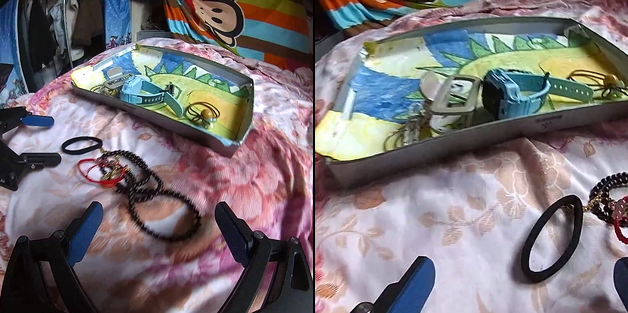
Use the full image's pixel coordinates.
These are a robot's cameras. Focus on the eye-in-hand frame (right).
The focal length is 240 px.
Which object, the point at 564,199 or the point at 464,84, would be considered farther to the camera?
the point at 464,84

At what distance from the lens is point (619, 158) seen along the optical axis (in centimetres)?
18.9

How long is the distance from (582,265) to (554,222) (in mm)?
36

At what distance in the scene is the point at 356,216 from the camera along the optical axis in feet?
0.535

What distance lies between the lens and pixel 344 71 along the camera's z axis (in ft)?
1.142

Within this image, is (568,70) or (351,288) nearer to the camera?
(351,288)

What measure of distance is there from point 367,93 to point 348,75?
41 mm

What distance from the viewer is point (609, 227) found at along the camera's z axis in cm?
13.6

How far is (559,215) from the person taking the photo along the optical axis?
151 mm

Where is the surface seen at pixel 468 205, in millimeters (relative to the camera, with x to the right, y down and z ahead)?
(-2, 33, 158)

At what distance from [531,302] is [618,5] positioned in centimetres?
127.5

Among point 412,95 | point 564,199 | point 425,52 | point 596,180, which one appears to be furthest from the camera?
point 425,52

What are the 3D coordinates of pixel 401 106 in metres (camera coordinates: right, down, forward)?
(-0.078, -0.056, 0.250)

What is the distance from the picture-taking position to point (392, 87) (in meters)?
0.279

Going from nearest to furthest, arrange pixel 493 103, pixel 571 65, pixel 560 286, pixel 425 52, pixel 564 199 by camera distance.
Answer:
pixel 560 286 → pixel 564 199 → pixel 493 103 → pixel 571 65 → pixel 425 52

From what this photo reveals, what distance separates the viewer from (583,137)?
0.207 metres

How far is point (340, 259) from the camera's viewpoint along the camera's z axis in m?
0.138

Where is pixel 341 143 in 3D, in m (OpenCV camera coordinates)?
(-0.116, -0.016, 0.188)

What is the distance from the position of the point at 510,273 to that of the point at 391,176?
0.397 feet

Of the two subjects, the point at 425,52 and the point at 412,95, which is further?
the point at 425,52

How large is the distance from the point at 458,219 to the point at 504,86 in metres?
0.106

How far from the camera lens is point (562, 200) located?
6.01 inches
